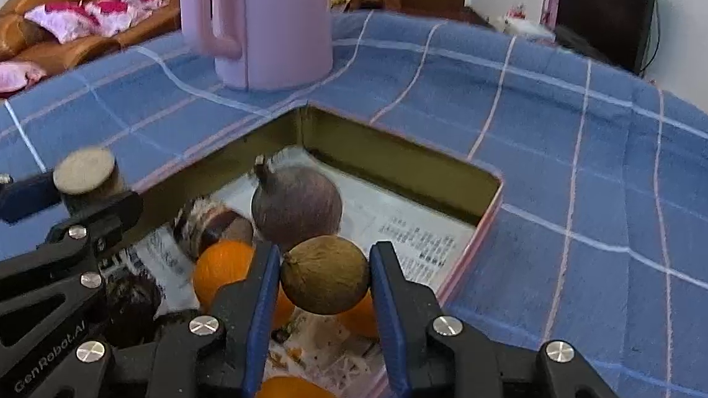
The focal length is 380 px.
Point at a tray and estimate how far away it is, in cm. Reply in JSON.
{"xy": [396, 162], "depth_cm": 23.7}
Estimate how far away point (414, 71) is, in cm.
39.1
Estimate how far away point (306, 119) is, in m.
0.264
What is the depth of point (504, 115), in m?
0.327
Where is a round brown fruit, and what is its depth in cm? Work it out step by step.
Pixel: (324, 274)
Edge pixels: (321, 235), (329, 315)
Span in pixels = √((329 - 321)² + (315 - 235)²) = 80 px
Real span ≈ 2.5 cm
Distance = focal length × real span / span in pixels = 380 × 2.5 / 80 = 11.9 cm
